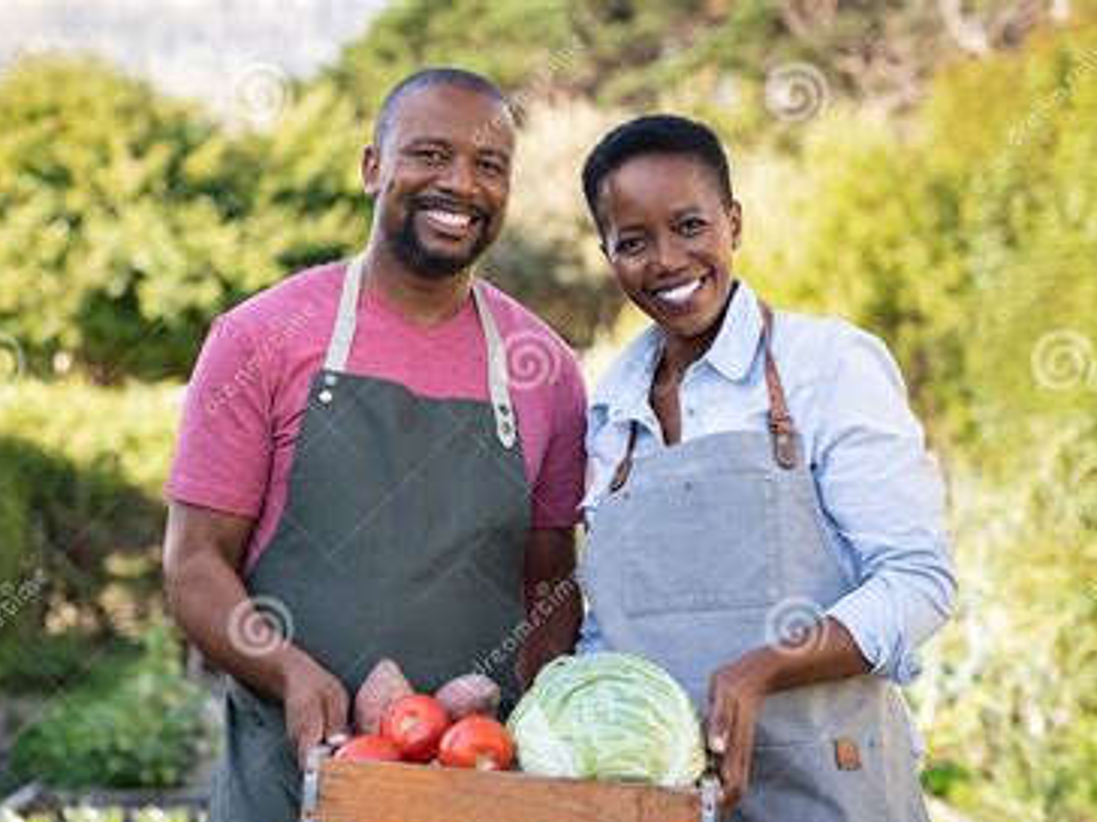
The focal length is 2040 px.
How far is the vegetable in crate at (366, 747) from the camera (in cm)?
314.3
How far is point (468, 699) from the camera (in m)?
3.363
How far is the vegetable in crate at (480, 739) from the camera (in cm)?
311.5
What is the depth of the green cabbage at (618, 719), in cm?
309.2
